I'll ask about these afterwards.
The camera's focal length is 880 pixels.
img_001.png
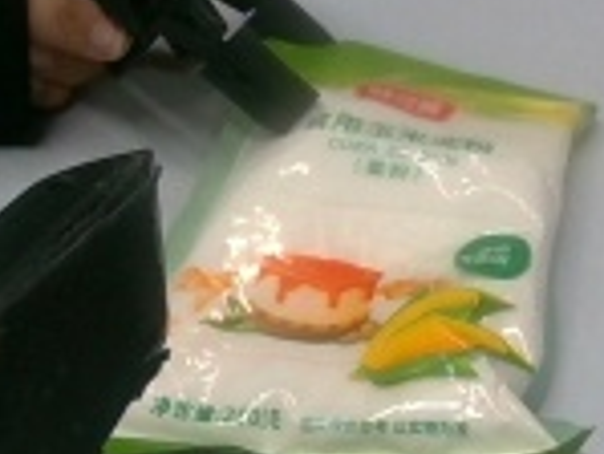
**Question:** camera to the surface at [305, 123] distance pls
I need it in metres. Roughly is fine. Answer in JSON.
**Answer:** {"estimate_m": 0.34}

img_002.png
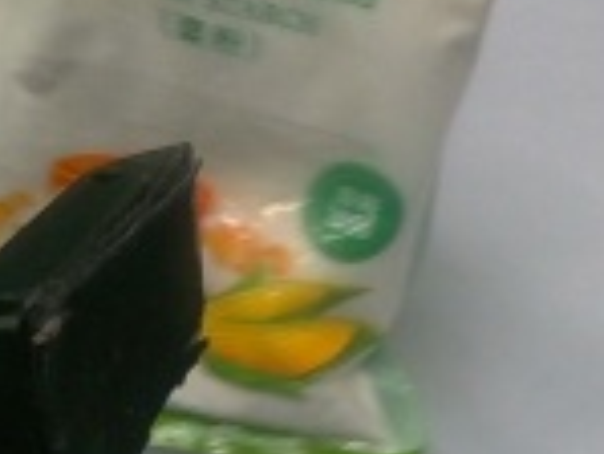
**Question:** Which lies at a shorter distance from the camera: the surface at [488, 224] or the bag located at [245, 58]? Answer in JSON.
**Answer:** {"estimate": "bag located at [245, 58]"}

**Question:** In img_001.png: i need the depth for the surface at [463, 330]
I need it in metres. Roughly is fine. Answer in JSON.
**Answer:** {"estimate_m": 0.26}

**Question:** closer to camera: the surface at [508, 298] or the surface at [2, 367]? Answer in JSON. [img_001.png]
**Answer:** {"estimate": "surface at [2, 367]"}

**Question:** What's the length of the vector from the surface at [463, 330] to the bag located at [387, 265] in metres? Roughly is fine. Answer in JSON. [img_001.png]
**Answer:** {"estimate_m": 0.04}

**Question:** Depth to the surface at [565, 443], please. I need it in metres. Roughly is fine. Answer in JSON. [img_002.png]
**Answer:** {"estimate_m": 0.28}

